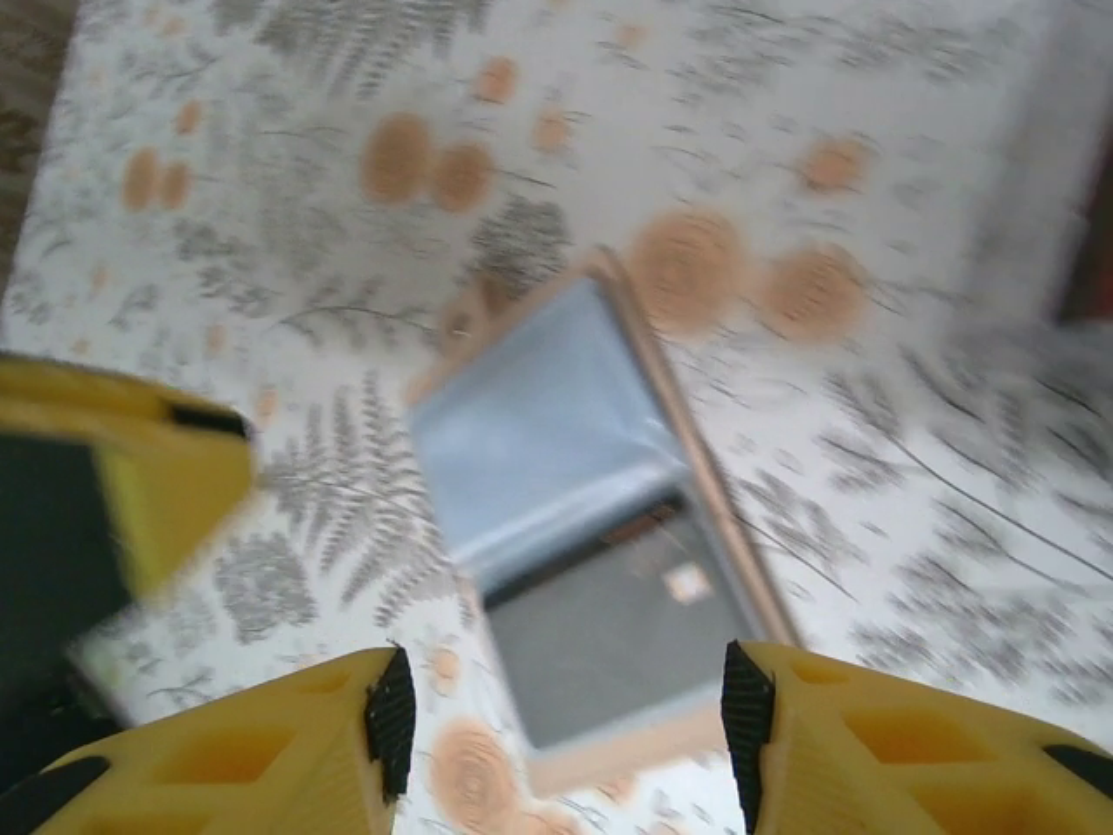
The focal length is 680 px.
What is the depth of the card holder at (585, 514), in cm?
22.7
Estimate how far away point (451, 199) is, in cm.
27.3
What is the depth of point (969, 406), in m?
0.17
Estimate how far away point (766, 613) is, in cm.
19.5
